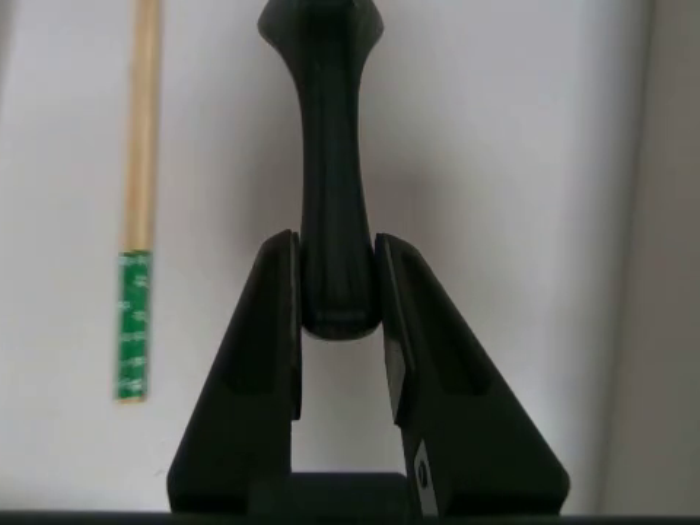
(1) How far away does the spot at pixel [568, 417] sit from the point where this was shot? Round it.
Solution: Depth: 22 cm.
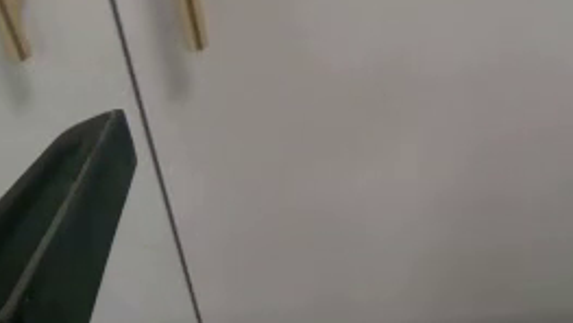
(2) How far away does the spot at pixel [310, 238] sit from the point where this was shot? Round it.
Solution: Depth: 42 cm.
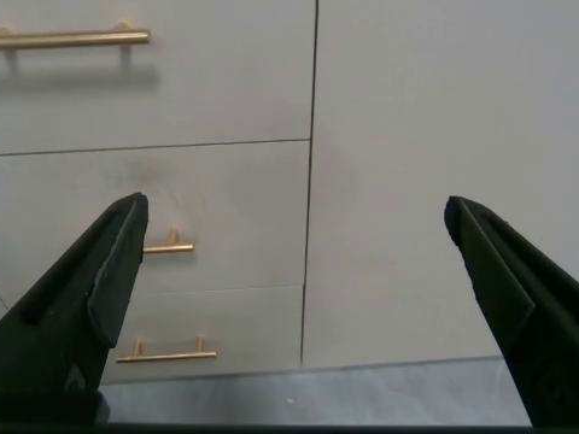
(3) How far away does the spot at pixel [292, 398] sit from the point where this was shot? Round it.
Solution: Depth: 70 cm.
